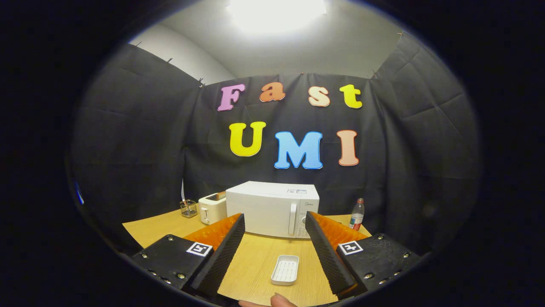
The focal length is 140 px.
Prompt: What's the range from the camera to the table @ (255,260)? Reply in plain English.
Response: The depth is 14.2 in.

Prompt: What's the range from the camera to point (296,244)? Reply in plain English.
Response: The depth is 18.7 in.

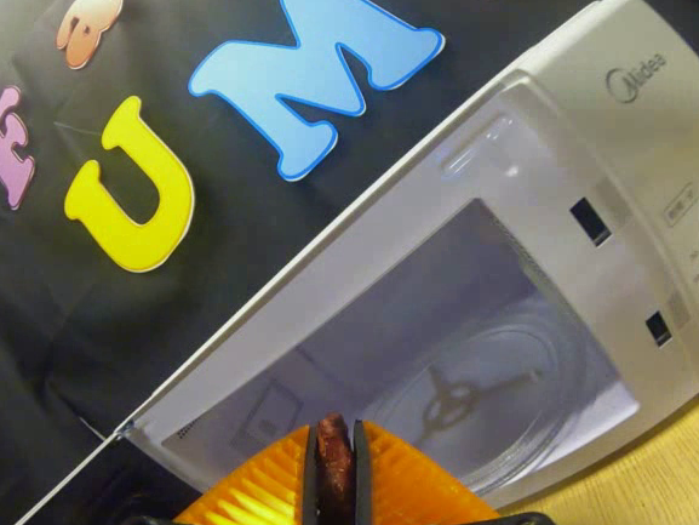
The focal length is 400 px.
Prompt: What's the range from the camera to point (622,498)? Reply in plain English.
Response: The depth is 5.9 in.

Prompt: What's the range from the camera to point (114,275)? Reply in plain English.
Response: The depth is 27.0 in.

